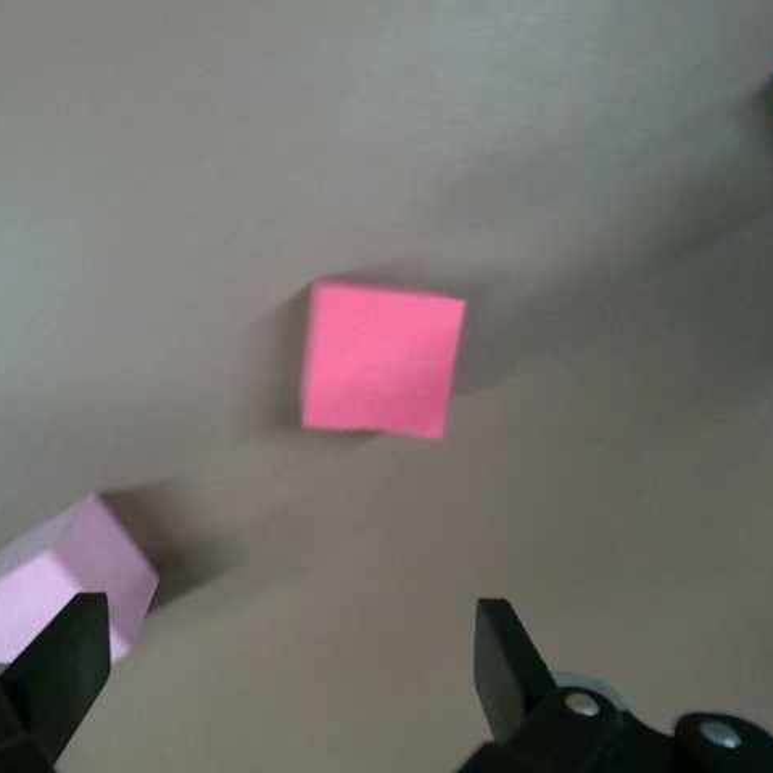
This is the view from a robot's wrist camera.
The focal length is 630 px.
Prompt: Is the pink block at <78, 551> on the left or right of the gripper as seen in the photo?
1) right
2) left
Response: 2) left

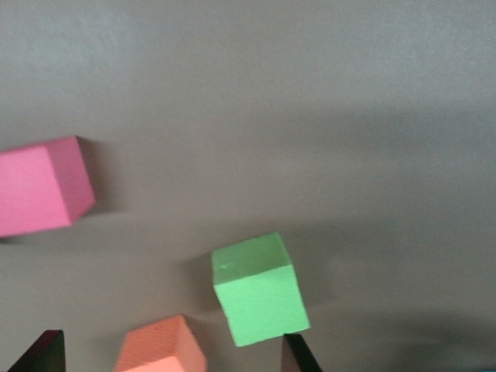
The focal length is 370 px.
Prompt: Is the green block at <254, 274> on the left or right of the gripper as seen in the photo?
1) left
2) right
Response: 2) right

